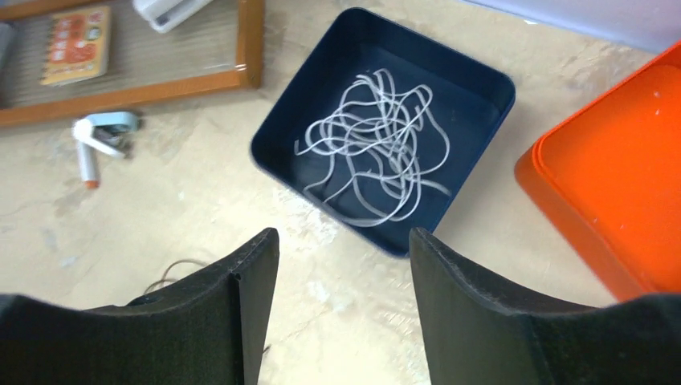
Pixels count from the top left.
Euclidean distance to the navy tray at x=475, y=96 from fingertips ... 26.8 centimeters
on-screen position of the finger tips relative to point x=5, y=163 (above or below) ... below
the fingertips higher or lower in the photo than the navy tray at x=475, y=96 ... lower
